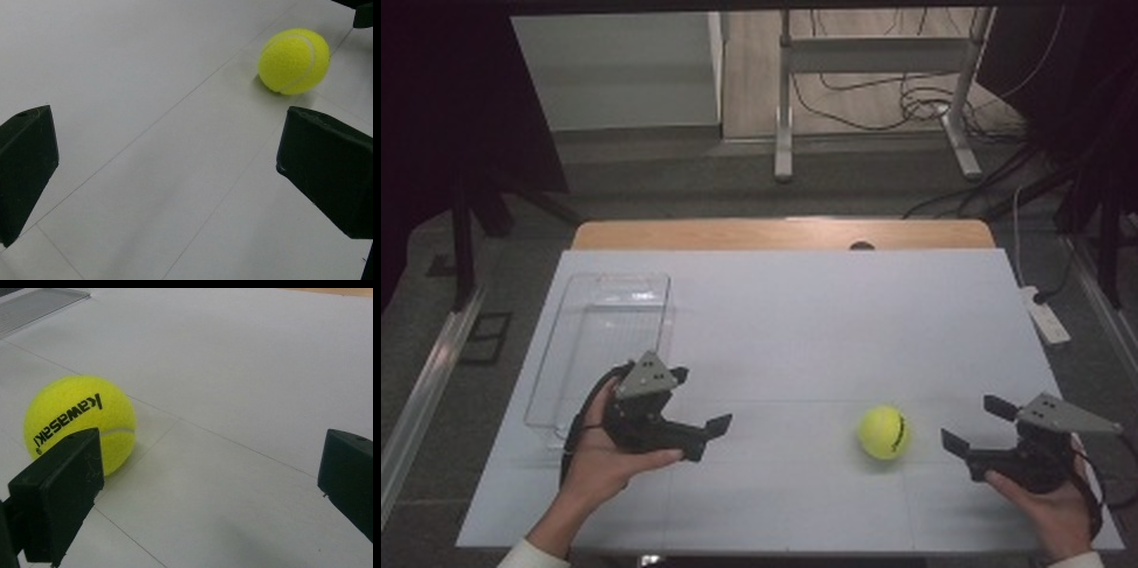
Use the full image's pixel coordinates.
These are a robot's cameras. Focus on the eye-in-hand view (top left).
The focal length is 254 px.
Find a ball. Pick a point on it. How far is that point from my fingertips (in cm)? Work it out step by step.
Where the fingertips would meet: at (162, 129), depth ≈ 10.8 cm
Ball: at (294, 62), depth ≈ 24.0 cm
Ahead = object depth − fingertip depth = 24.0 − 10.8 = 13.2 cm
Right of the fingertips ≈ 13.2 cm
Down from the fingertips ≈ -7.0 cm
Total distance = √(ahead² + right² + down²) = √(13.2² + 13.2² + (-7.0)²) = 19.9 cm
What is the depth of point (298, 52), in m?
0.238
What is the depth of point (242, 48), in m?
0.331
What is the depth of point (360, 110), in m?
0.288
